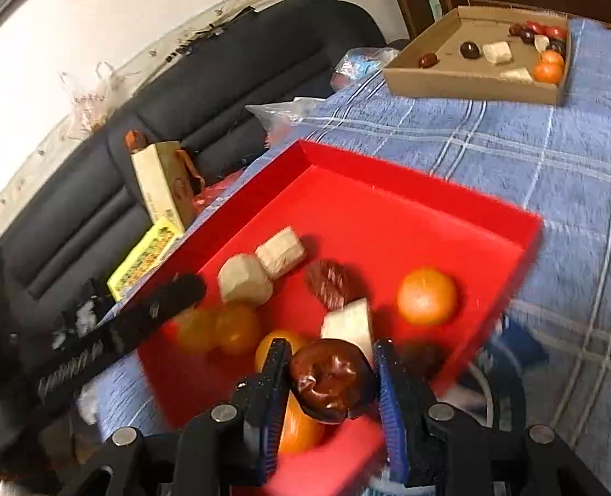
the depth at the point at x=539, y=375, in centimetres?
13.3 centimetres
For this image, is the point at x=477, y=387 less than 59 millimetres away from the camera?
no
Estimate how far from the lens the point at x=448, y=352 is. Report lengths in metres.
0.165 metres
